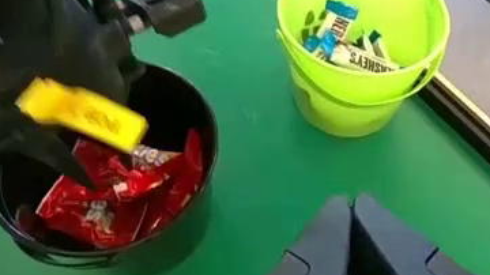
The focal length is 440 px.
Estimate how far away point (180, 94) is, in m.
0.332
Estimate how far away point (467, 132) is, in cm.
44.7
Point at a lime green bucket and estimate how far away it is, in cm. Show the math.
Pixel: (347, 98)
Opposite edges: (289, 61), (448, 17)
Apparent span = sqrt((448 - 289)^2 + (61 - 17)^2) = 165 px
True span: about 14.3 cm
Depth = focal length * true span / apparent span = 440 * 14.3 / 165 = 38.1 cm
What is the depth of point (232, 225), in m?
0.383
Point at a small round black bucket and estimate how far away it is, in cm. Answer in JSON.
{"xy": [165, 98], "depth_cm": 34.5}
